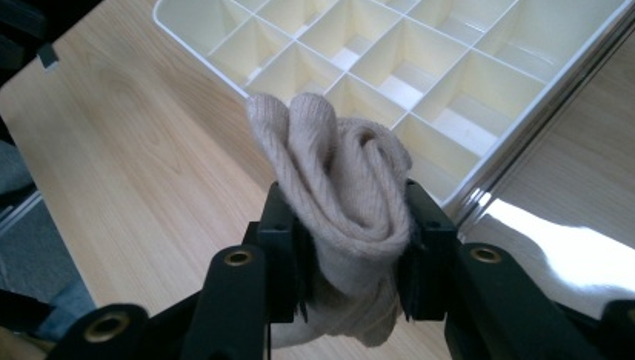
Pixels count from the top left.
Q: distance between the surface at column 288, row 88 and the surface at column 189, row 120? My estimate is 109 mm.
Q: distance between the surface at column 589, row 122 and the surface at column 192, row 257? My estimate is 314 mm.
Q: distance between the surface at column 605, row 200 and the surface at column 17, row 250? My estimate is 1602 mm.
Estimate the camera's range to the surface at column 163, row 251. About 282 mm.
